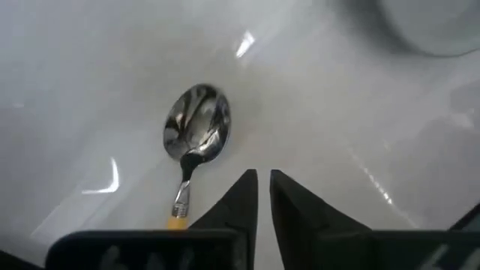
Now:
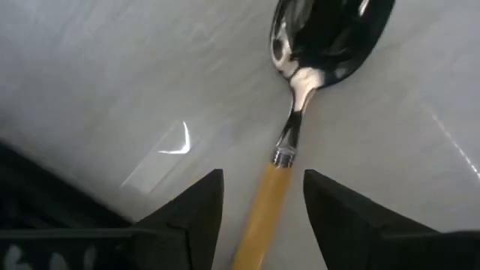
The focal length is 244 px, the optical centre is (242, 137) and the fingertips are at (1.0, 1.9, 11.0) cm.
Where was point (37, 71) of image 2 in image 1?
out of view
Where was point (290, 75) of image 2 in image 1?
[177, 158]
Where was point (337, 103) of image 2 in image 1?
[212, 174]
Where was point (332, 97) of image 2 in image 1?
[209, 170]
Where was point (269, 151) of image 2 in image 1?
[171, 206]
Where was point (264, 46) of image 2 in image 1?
[159, 140]
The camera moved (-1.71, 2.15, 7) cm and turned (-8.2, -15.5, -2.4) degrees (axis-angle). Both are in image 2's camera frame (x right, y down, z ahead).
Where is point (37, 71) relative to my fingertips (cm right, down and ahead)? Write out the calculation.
Match in image 1: out of view, so can't triangulate
Depth: about 11.5 cm
Right of the camera = (x - centre x) * depth / focal length = (37 - 242) * 11.5 / 244 = -9.7 cm
Down from the camera = (y - centre y) * depth / focal length = (71 - 137) * 11.5 / 244 = -3.1 cm
From the fingertips = (right, down, depth) - fingertips = (-9.7, -3.1, 11.5) - (1.0, 1.9, 11.0) = (-10.7, -5.0, 0.5) cm
Is that point where the fingertips would close? no
